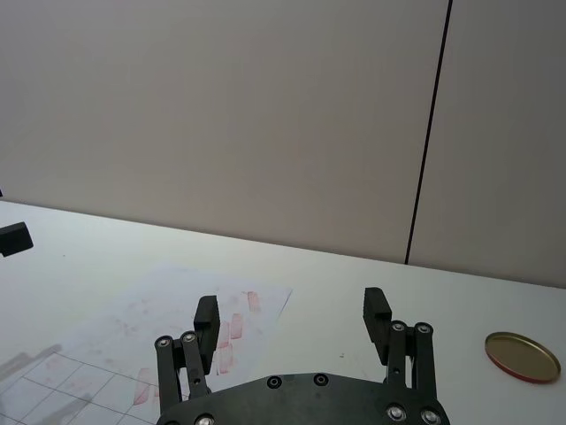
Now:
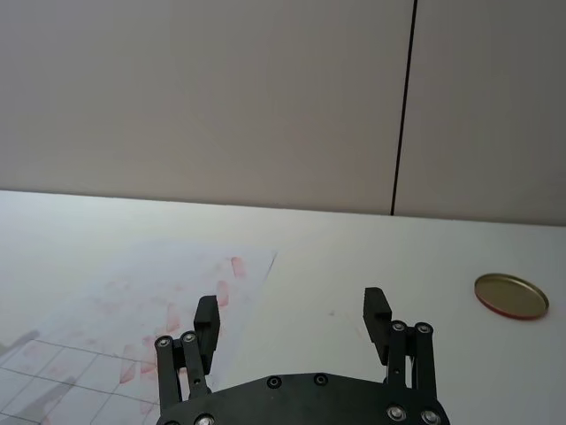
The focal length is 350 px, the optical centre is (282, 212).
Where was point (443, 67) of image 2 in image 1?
[462, 130]
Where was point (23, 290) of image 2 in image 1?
[50, 304]
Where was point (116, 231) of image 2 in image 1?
[140, 255]
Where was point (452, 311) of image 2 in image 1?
[461, 366]
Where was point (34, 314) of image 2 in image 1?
[58, 329]
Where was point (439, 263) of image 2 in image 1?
[450, 316]
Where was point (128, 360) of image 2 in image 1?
[143, 383]
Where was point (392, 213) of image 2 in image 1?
[406, 262]
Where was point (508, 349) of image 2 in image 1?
[517, 411]
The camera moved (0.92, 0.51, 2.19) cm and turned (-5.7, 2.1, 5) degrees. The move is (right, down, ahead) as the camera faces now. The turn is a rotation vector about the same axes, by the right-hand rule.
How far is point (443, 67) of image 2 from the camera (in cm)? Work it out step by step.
In image 1: (462, 130)
Lens distortion: small
Without the rotation = (462, 130) rotated by (5.7, -2.1, -5) degrees = (442, 79)
Disparity in y = 79 − 67 = 12 px
Pixels from centre = 79 − 212 = -133 px
Depth = (focal length × move down − pixels from centre × move ahead) ÷ disparity = (350 × 0.51 − (-133) × 2.19) ÷ 12 = (178.5 − (-291.27)) ÷ 12 = 469.77 ÷ 12 = 39.1 cm
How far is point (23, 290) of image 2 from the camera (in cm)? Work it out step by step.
In image 1: (50, 304)
Lens distortion: small
Without the rotation = (50, 304) rotated by (5.7, -2.1, -5) degrees = (44, 290)
Disparity in x = 44 − 23 = 21 px
Pixels from centre = 44 − 282 = -238 px
Depth = (focal length × move right − pixels from centre × move ahead) ÷ disparity = (350 × 0.92 − (-238) × 2.19) ÷ 21 = (322 − (-521.22)) ÷ 21 = 843.22 ÷ 21 = 40.2 cm
